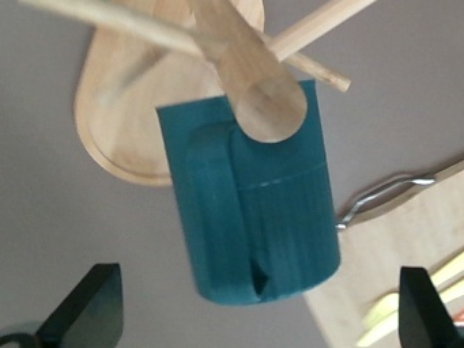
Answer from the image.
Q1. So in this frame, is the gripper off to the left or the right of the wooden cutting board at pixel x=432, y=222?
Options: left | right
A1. left

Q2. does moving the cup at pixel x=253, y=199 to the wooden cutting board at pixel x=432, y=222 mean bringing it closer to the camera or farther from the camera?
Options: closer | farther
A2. farther

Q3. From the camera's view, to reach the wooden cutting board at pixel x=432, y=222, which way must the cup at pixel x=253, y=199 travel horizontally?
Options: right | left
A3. right

